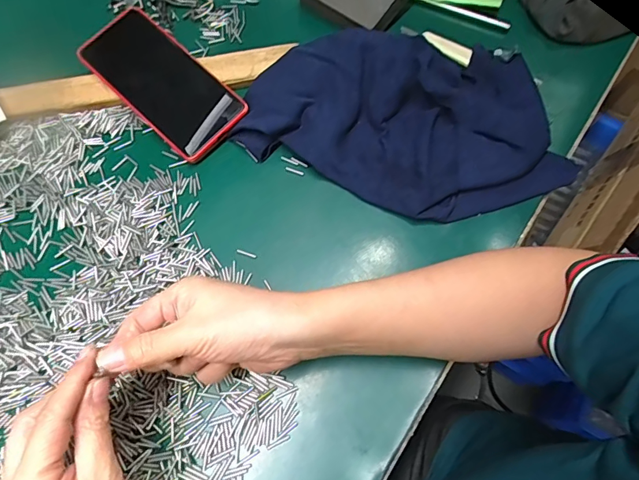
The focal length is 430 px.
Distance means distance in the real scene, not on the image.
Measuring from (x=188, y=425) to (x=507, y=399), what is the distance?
600 mm

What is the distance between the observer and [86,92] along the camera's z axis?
41.6 cm

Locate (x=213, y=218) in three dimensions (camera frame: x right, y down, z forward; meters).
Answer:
(-0.092, -0.019, 0.378)

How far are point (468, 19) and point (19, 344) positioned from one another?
528 mm

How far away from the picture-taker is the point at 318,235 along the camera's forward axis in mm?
370

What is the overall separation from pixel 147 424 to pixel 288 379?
106mm

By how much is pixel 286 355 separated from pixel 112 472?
114 mm

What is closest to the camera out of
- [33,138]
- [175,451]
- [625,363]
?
[625,363]

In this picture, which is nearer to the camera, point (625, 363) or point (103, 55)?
point (625, 363)

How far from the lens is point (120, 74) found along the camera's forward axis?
41.3cm

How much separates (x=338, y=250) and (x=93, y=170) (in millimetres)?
237

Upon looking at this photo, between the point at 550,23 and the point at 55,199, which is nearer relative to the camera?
the point at 55,199

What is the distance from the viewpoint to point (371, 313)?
0.277 meters

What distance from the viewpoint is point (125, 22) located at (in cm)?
42.0

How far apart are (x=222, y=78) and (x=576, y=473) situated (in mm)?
408

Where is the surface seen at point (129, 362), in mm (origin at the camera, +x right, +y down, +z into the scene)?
(-111, 71, 253)

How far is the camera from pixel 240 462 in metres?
0.308

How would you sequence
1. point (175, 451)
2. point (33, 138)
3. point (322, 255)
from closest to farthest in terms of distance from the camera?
1. point (175, 451)
2. point (322, 255)
3. point (33, 138)

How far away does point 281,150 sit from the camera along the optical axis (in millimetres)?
399

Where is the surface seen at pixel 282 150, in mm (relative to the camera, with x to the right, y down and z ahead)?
(-34, -83, 399)

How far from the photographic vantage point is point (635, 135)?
0.608 metres

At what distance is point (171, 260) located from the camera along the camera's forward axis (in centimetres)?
36.2
